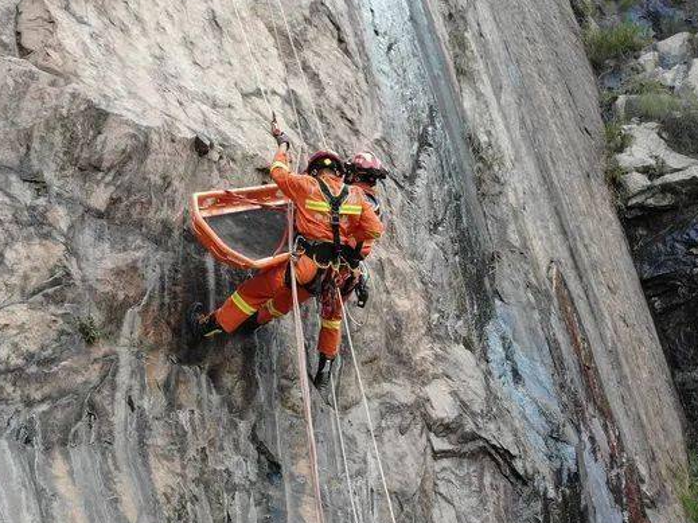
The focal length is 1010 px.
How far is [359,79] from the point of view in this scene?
700 cm

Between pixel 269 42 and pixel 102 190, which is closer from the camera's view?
pixel 102 190

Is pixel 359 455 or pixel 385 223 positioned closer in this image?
pixel 359 455

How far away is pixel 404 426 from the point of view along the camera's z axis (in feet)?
19.6

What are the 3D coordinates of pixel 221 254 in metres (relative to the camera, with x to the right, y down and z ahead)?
(-0.60, -0.03, 4.80)

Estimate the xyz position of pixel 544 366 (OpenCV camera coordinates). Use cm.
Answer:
(149, 80, 768)

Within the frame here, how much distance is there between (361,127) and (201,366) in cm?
249

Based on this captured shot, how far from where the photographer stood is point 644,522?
8289mm

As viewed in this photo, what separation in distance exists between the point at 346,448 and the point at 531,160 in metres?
4.76

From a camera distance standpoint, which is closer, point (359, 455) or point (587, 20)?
point (359, 455)

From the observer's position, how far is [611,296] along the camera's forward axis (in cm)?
1029

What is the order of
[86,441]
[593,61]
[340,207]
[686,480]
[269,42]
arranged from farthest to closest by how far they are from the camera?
[593,61] > [686,480] > [269,42] > [340,207] > [86,441]

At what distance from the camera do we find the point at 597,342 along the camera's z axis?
29.7ft

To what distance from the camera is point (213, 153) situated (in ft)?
17.3

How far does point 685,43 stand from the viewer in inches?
604

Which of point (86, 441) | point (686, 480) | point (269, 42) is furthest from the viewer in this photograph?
point (686, 480)

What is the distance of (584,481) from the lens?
24.3ft

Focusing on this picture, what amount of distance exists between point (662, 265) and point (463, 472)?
6781 millimetres

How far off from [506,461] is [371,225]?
7.06 ft

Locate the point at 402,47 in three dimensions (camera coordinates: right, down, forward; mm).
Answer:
(418, -1656, 7797)

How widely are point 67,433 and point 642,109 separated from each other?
11363 millimetres

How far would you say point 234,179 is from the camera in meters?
5.39

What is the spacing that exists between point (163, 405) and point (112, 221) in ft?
2.88
